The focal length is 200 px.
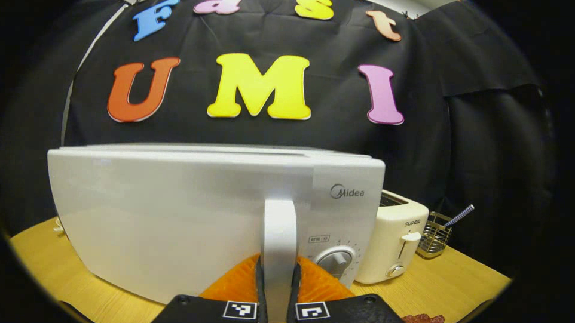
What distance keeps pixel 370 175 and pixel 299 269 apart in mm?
94

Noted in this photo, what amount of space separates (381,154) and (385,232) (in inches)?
18.29

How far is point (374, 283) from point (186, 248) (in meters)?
0.30

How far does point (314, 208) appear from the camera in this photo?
0.13m

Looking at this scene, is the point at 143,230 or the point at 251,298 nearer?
the point at 251,298

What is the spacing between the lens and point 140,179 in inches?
4.66

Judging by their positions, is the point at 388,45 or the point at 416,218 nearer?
the point at 416,218

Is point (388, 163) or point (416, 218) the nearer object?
point (416, 218)

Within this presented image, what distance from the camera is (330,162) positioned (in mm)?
134

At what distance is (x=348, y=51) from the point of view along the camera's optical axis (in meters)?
0.61

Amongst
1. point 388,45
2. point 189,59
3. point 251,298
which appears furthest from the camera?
point 388,45

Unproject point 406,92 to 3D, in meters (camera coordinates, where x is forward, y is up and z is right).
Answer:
(0.630, 0.328, 0.494)

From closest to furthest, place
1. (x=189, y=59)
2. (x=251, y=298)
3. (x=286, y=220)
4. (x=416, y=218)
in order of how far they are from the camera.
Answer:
1. (x=251, y=298)
2. (x=286, y=220)
3. (x=416, y=218)
4. (x=189, y=59)

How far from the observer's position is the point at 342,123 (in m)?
0.60

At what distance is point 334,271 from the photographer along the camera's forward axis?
5.24 inches

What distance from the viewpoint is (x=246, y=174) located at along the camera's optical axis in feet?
0.41

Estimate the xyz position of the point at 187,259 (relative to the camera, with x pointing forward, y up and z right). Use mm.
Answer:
(127, -95, -85)

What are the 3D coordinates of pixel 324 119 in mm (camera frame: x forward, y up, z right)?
(596, 154, 121)

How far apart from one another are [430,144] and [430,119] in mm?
126

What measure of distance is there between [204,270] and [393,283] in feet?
0.98

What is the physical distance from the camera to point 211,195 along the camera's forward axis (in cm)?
12.4

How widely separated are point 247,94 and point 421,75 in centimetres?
78.5

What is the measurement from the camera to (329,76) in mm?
606
